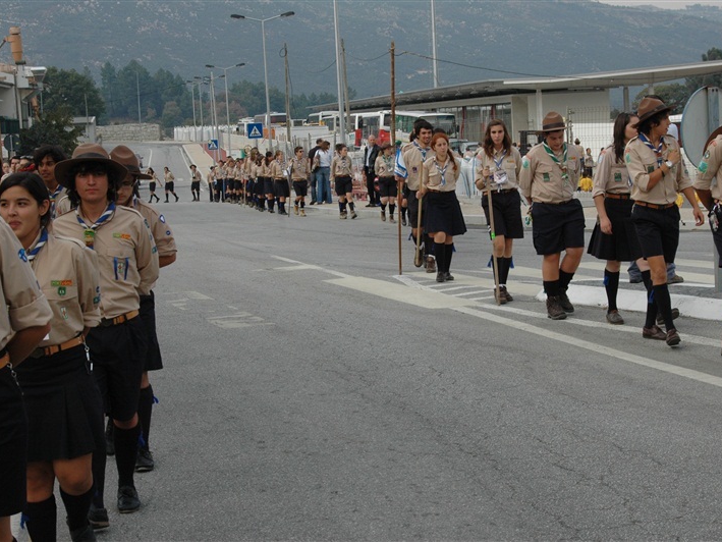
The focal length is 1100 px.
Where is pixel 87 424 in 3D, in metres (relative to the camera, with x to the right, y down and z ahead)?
(-1.23, 0.69, 4.94)

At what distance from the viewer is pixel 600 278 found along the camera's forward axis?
13553 mm

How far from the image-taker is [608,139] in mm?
41014

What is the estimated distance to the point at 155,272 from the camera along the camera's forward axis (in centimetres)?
623

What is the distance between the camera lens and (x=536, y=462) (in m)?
6.18

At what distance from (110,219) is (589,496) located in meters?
2.89

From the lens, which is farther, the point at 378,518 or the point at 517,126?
the point at 517,126

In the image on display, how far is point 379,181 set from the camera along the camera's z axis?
1038 inches

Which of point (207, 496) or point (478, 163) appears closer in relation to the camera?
point (207, 496)

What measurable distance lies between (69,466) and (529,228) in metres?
18.9

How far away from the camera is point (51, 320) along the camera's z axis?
176 inches

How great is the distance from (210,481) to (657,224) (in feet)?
15.7

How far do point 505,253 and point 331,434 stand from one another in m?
5.81

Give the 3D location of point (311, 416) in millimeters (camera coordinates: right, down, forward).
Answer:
(-339, 986, 7460)

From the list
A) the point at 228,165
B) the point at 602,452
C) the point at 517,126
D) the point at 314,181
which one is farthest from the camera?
the point at 517,126

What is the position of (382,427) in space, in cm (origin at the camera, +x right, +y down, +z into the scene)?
(14, 101, 707)

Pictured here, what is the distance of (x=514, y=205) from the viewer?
1241 cm

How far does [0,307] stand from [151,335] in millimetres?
2607

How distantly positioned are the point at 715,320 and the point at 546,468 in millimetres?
4933

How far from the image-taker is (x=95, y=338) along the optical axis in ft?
18.8

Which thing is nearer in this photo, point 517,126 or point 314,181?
point 314,181

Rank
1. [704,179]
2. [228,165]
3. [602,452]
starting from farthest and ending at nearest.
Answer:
[228,165] > [704,179] > [602,452]

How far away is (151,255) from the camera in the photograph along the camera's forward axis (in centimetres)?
616
